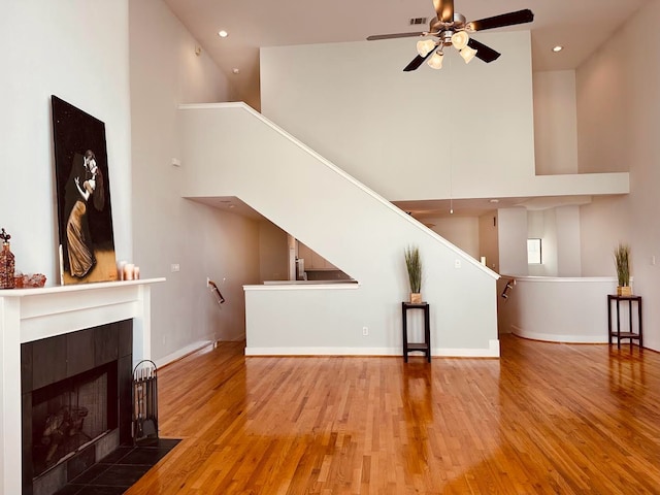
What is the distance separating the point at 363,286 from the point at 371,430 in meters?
2.95

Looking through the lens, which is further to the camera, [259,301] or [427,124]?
[427,124]

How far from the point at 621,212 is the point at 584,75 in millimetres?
2883

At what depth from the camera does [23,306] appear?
7.65 feet

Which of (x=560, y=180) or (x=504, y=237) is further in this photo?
(x=504, y=237)

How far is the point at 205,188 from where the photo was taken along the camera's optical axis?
668 centimetres

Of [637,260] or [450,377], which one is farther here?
[637,260]

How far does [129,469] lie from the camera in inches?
114

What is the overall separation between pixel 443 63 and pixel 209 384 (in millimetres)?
6220

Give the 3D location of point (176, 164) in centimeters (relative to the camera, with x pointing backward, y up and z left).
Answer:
(-649, 119, 219)

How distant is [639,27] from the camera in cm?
649

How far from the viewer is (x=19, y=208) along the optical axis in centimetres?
249

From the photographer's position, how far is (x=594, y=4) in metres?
6.41

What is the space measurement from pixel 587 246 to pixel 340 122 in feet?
16.5

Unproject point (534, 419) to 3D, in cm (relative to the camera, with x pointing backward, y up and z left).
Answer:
(-366, -139, -165)

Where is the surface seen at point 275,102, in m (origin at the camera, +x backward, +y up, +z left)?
(-7.87, 2.52, 0.94)

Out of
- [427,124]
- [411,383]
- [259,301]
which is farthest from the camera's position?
[427,124]

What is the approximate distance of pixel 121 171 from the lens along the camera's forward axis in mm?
3473

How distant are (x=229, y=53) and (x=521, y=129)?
17.0 ft

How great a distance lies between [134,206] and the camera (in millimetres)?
5336

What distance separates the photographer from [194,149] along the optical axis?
673 centimetres

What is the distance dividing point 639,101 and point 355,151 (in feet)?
13.9

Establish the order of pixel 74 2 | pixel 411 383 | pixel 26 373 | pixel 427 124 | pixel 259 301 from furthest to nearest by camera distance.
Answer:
1. pixel 427 124
2. pixel 259 301
3. pixel 411 383
4. pixel 74 2
5. pixel 26 373
